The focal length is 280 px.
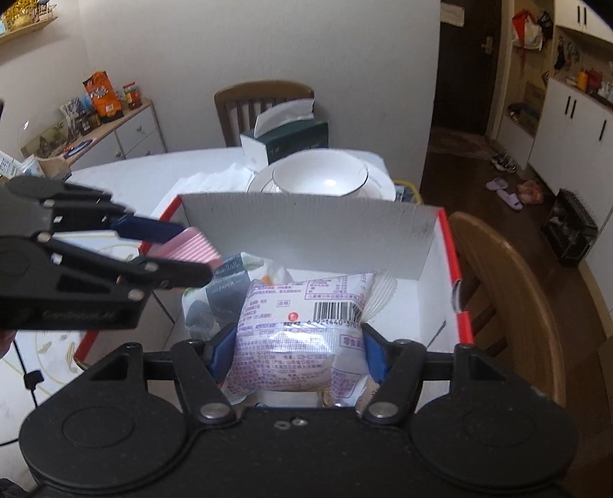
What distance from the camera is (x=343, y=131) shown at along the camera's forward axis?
1.15 meters

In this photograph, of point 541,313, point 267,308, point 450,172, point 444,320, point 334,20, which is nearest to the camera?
point 267,308

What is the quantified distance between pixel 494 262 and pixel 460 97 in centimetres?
266.1

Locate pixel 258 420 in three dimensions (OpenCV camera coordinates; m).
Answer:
(-0.009, 0.034, 0.054)

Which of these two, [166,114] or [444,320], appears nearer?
[444,320]

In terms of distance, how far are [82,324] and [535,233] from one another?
2087 millimetres

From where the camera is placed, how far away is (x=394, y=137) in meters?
1.12

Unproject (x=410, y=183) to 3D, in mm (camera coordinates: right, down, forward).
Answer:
(539, -384, 1286)

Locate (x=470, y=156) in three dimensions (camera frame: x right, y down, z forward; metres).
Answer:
(1.469, -0.908, 2.029)

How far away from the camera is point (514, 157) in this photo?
1900mm

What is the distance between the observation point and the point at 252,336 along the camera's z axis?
11.6 centimetres

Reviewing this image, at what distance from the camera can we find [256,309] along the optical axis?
0.408 ft

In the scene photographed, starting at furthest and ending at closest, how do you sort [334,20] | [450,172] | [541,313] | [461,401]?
[450,172] → [334,20] → [541,313] → [461,401]

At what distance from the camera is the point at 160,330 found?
271 mm

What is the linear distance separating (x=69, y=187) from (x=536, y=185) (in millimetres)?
2553

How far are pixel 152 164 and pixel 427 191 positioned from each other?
5.386 ft

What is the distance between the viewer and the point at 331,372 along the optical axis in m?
0.11

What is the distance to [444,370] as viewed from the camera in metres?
0.08

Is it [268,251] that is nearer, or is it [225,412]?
[225,412]

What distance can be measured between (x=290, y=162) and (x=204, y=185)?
0.683ft

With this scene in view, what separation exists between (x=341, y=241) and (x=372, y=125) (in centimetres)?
101.8

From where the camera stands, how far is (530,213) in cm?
150.5

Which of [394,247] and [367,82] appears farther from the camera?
[367,82]
